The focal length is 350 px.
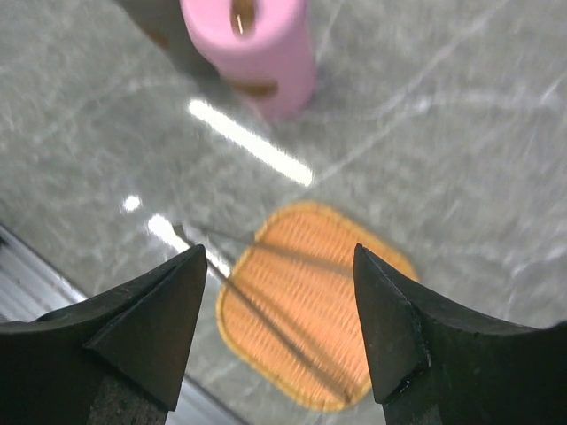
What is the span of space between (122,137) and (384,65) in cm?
35.7

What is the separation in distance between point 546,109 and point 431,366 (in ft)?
1.479

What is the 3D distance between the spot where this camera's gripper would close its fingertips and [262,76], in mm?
231

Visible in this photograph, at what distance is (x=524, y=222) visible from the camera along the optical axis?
389 mm

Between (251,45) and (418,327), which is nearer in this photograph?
(418,327)

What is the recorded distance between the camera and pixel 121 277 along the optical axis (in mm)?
452

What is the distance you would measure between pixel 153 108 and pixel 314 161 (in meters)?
0.231

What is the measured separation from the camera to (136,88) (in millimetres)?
476

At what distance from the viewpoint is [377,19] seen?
436 millimetres

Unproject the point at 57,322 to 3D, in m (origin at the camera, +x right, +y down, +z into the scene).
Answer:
(-0.046, 0.022, 0.067)

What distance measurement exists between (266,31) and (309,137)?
0.167 metres

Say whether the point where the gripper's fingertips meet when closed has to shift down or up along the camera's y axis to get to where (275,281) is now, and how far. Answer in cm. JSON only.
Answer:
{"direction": "down", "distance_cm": 6.5}

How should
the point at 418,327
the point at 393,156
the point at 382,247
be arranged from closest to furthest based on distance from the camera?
the point at 418,327, the point at 382,247, the point at 393,156

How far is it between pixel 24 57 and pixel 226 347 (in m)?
0.510

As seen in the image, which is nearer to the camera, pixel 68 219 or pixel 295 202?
pixel 295 202

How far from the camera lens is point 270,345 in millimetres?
401

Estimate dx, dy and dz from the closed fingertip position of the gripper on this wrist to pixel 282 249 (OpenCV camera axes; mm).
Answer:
(-4, 27, 260)

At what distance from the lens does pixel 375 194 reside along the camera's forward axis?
0.415 m

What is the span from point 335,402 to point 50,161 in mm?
487

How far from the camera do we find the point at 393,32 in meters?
0.432

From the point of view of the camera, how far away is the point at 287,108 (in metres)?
0.420

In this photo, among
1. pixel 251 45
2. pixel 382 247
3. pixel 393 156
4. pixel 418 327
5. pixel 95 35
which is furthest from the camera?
pixel 95 35

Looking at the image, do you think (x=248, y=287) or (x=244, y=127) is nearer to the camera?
(x=248, y=287)

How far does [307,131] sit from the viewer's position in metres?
0.435

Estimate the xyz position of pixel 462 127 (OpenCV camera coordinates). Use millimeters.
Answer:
(204, -99, 409)

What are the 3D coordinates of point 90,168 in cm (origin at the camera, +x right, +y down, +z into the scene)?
(-27.3, -5.8, 47.4)

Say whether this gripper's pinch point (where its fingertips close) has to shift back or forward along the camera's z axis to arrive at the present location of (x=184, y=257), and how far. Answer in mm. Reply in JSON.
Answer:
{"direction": "back", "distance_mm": 23}
